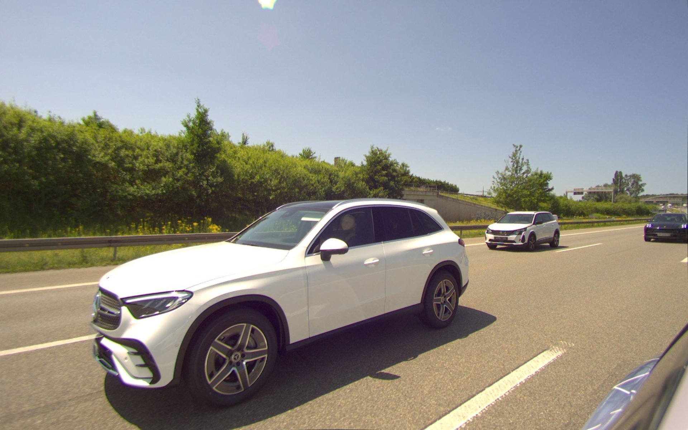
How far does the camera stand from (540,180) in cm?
5103

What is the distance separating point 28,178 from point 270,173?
1269 centimetres

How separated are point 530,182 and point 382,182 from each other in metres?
27.2

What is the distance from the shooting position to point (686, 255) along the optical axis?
12.7 metres

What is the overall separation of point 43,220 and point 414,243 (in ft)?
62.7

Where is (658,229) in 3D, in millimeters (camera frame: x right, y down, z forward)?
(17738, 974, 19756)

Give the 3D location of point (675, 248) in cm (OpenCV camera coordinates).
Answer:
(1424, 154, 1504)

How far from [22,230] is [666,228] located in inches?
1269

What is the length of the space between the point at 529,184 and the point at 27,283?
163 ft

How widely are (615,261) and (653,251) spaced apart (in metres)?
4.87

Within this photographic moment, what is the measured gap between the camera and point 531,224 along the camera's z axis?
14686mm

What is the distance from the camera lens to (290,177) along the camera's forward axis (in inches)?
970

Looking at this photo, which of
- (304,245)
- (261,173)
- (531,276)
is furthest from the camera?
(261,173)

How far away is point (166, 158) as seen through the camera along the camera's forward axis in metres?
20.4

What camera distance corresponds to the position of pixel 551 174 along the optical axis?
5122 centimetres

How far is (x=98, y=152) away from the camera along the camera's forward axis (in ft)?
59.7

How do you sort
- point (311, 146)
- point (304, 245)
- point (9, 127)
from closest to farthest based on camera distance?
point (304, 245) < point (9, 127) < point (311, 146)

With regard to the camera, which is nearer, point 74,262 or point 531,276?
point 531,276

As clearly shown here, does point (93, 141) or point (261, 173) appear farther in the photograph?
point (261, 173)

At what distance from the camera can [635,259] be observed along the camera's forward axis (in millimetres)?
11449

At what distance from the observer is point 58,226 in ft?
54.9

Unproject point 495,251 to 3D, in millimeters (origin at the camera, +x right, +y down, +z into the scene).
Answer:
(6148, 1521, 14034)

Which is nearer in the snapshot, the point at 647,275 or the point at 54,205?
the point at 647,275
